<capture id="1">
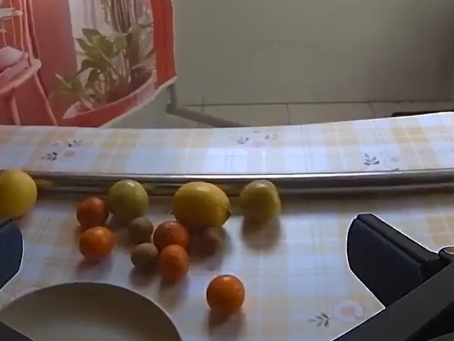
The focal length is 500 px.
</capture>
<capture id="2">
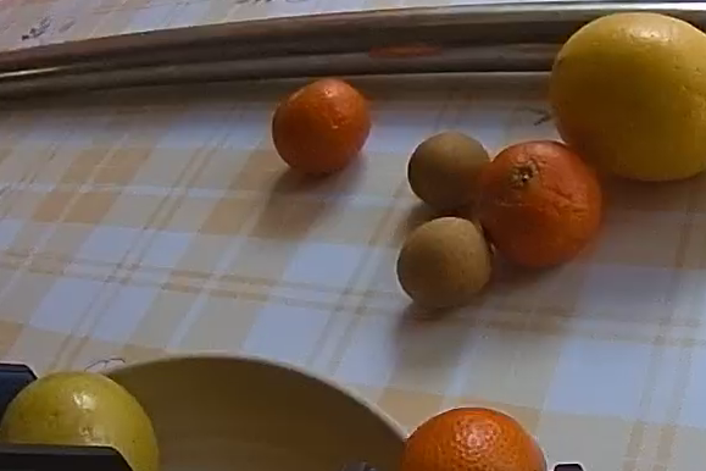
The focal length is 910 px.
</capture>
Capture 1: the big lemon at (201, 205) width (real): 0.063 m
